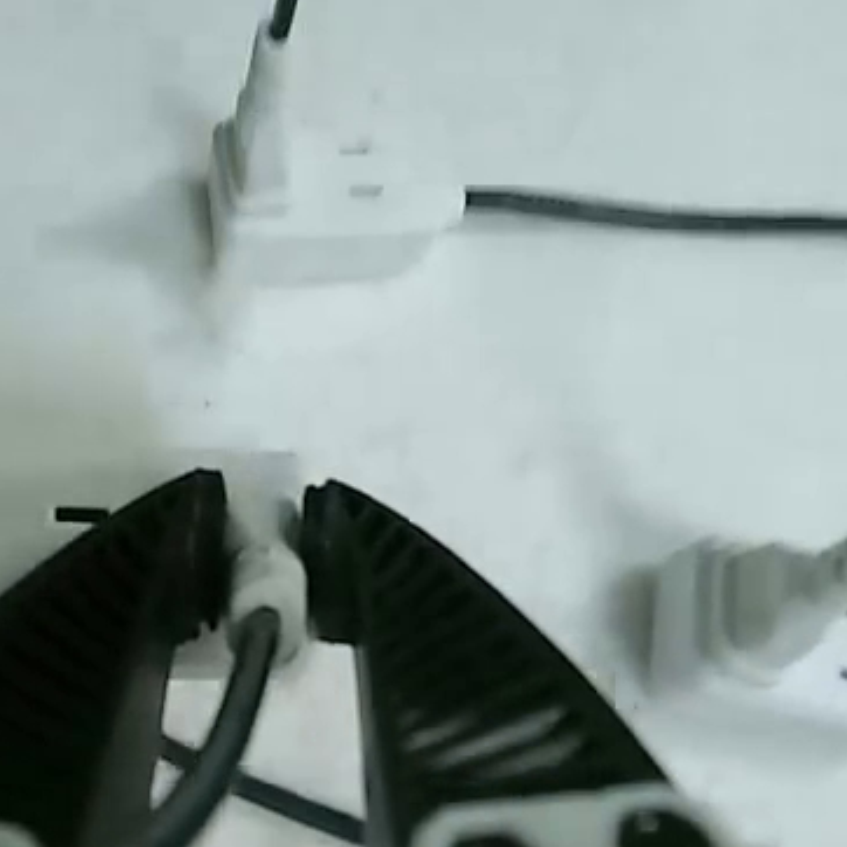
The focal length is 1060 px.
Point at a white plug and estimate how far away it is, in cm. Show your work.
Pixel: (305, 209)
Edges: (216, 127), (393, 273)
Size in the image = sqrt((393 - 216)**2 + (273 - 127)**2) = 229 px
True size ~ 5.0 cm
Distance from the camera = focal length * true size / size in the image = 1060 * 5.0 / 229 = 23.1 cm
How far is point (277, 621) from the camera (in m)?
0.120
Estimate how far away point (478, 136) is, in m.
0.252
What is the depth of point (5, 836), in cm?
7.6
